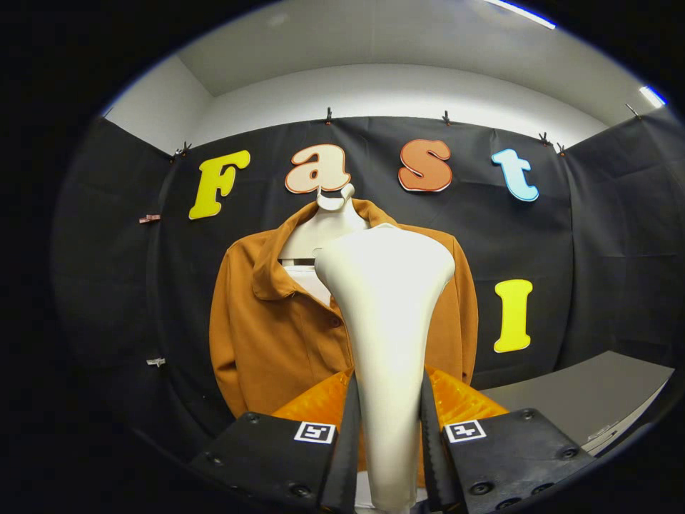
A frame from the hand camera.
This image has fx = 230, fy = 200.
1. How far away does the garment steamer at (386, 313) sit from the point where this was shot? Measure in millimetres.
113 mm or so.
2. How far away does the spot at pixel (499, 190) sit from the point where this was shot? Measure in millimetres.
741 mm or so.
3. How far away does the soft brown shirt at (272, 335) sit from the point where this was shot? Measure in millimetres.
320 mm or so.
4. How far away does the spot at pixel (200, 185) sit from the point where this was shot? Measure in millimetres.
822 mm or so.
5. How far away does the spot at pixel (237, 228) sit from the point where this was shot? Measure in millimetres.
781 mm or so.
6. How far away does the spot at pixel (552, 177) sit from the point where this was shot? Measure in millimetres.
716 mm or so.
